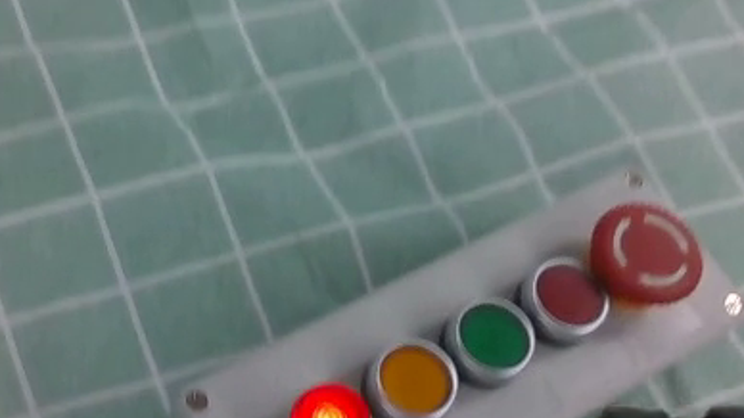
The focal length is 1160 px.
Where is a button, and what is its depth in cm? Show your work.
Position in the image: (647, 263)
Edges: (591, 254), (700, 254)
Apparent size = 700 - 591 = 109 px
Real size ~ 3.8 cm
Depth = focal length * real size / apparent size = 1160 * 3.8 / 109 = 40.4 cm
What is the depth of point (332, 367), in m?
0.38
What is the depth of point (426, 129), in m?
0.50
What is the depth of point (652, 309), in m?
0.40
